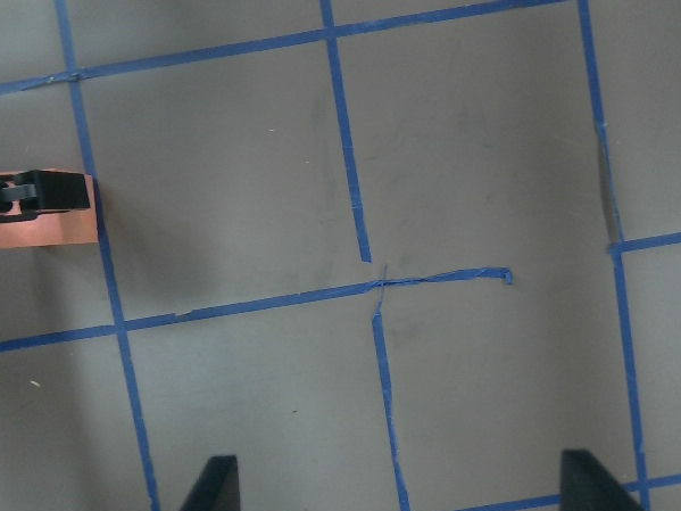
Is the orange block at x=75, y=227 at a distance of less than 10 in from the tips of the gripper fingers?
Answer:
No
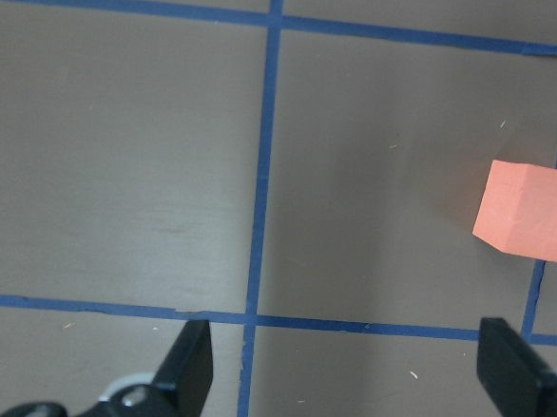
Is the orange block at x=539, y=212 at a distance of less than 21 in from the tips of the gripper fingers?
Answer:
Yes
